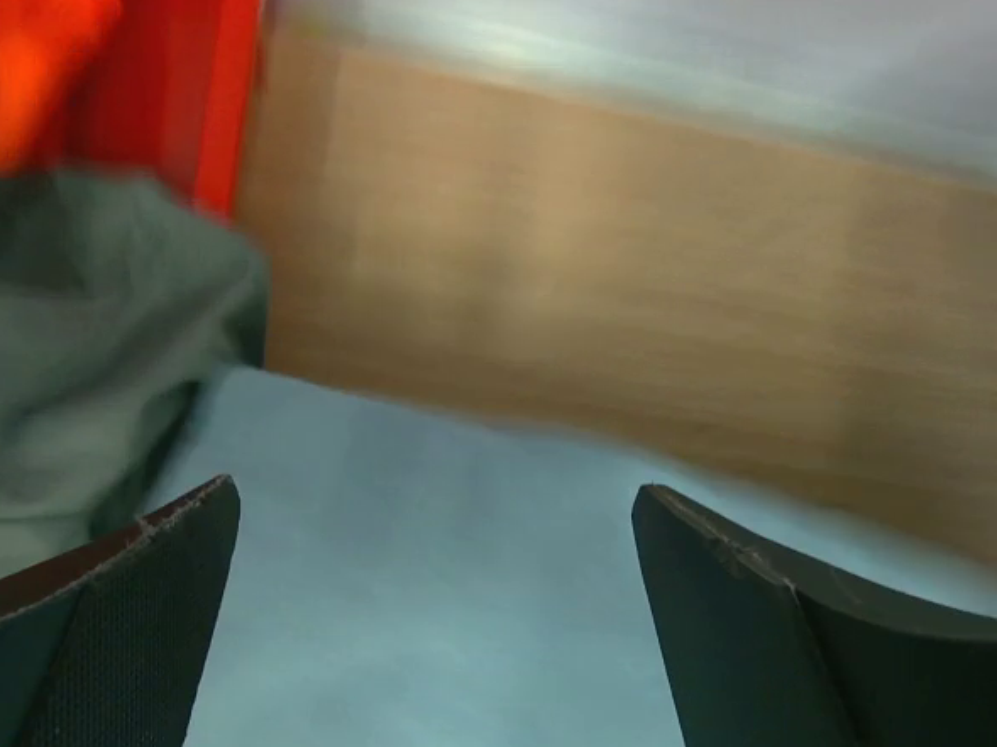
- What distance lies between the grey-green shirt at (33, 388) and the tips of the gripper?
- 15 cm
